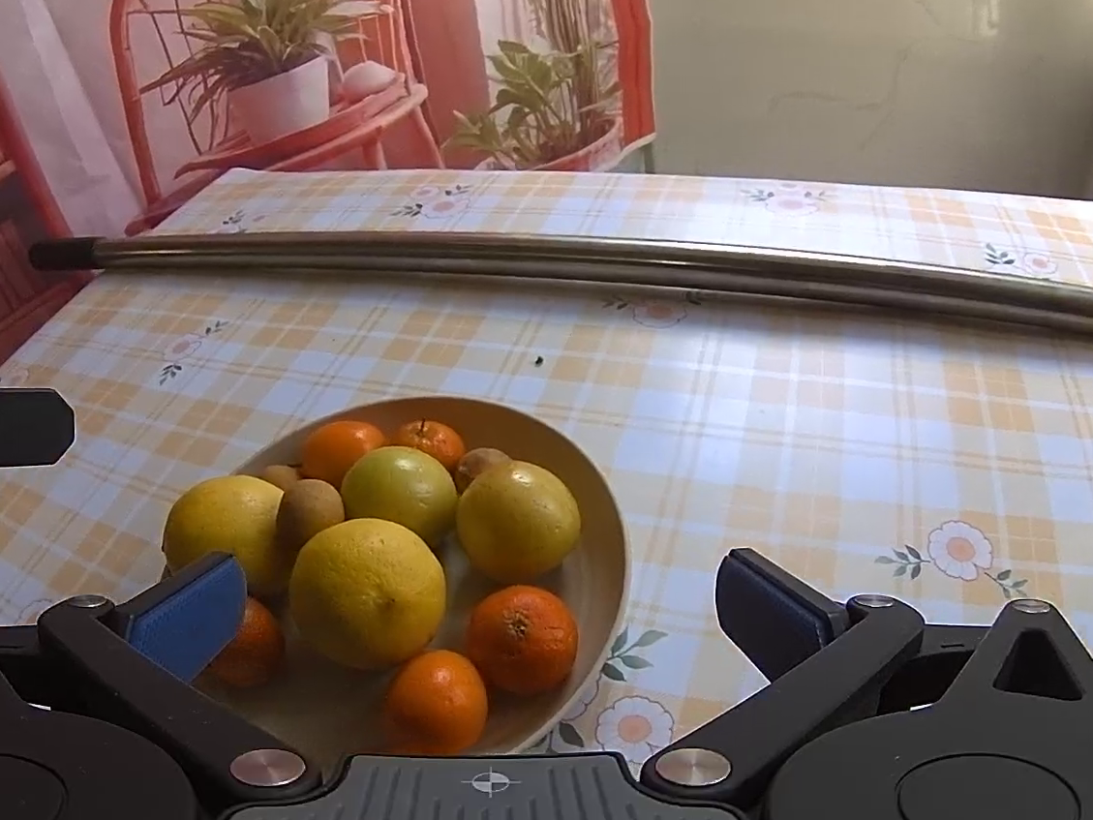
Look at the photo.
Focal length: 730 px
Question: Which side of centre, left or right, is the only one the part of the bowl seen at column 318, row 708 is absent from?
Answer: Right.

Question: Pulling the bowl seen at column 318, row 708 toward the side edge of the photo it's farthest from: left or right?
Answer: Right.

Question: Using clock directions with 12 straight ahead, is the brown fruit seen at column 313, row 506 nearer 3 o'clock or 9 o'clock for someone in front of the camera facing it?
Answer: 3 o'clock.

